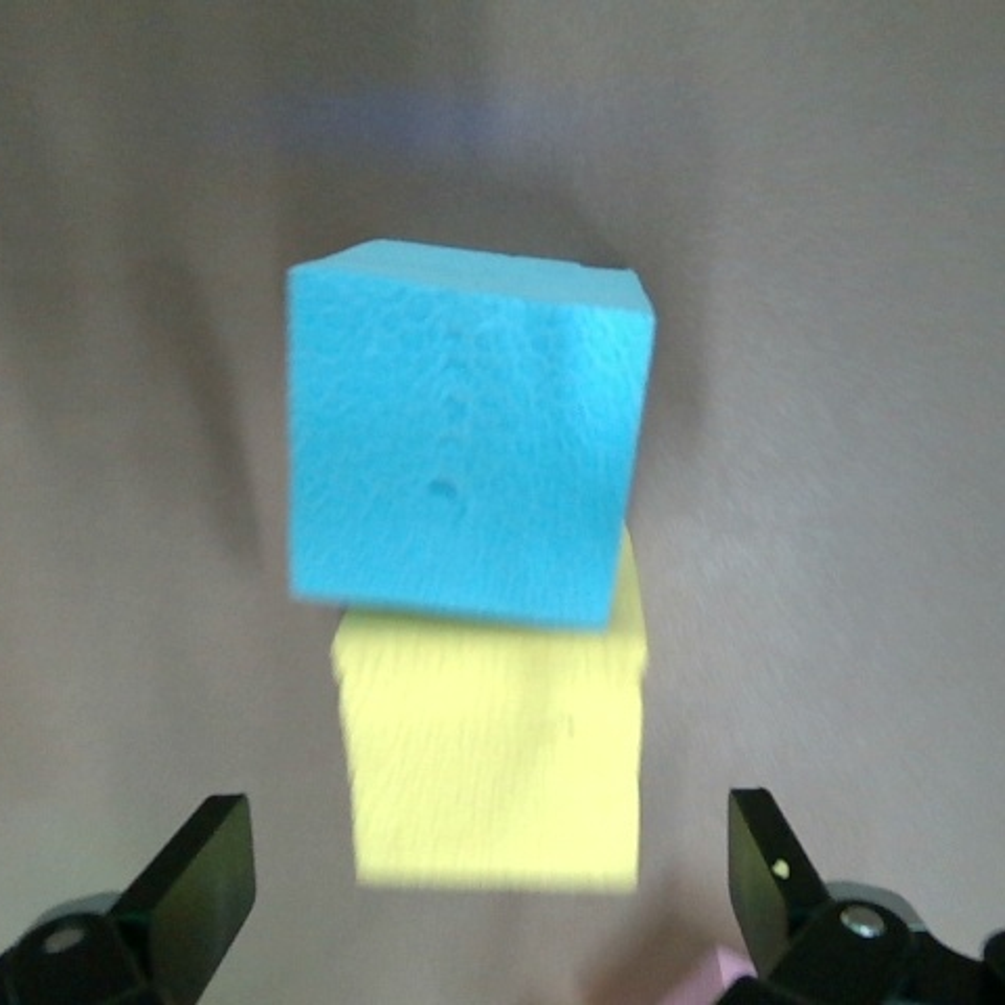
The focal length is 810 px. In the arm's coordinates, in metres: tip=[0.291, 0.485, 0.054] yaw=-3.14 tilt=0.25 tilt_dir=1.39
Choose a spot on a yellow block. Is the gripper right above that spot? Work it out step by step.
Yellow block: pixel (490, 733)
Where the gripper would land: (491, 800)
Gap right in the image ≈ 0.000 m
Gap up in the image ≈ 0.018 m
Image right, in the arm's axes = (cos(yaw), sin(yaw)) = (cos(-3.14), sin(-3.14)) = (-1.000, -0.002)
Image up, in the arm's axes = (-sin(yaw), cos(yaw)) = (0.002, -1.000)
Move = gap right × image right + gap up × image up = 0.000 × (-1.000, -0.002) + 0.018 × (0.002, -1.000) = (0.000, -0.018) m
Goal = tip + move = (0.291, 0.485) + (0.000, -0.018) = (0.291, 0.467) m
Distance to move = √(0.000² + (-0.018)²) = 0.018 m
Lined up (within 0.02 m)? 0.018 < 0.02, so yes
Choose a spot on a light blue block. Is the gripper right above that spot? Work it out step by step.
Light blue block: pixel (467, 386)
Where the gripper would land: (491, 800)
Gap right in the image ≈ -0.001 m
Gap up in the image ≈ 0.085 m
Image right, in the arm's axes = (cos(yaw), sin(yaw)) = (cos(-3.14), sin(-3.14)) = (-1.000, -0.002)
Image up, in the arm's axes = (-sin(yaw), cos(yaw)) = (0.002, -1.000)
Move = gap right × image right + gap up × image up = -0.001 × (-1.000, -0.002) + 0.085 × (0.002, -1.000) = (0.001, -0.085) m
Goal = tip + move = (0.291, 0.485) + (0.001, -0.085) = (0.292, 0.400) m
Distance to move = √(0.001² + (-0.085)²) = 0.085 m
Lined up (within 0.02 m)? 0.085 ≥ 0.02, so no
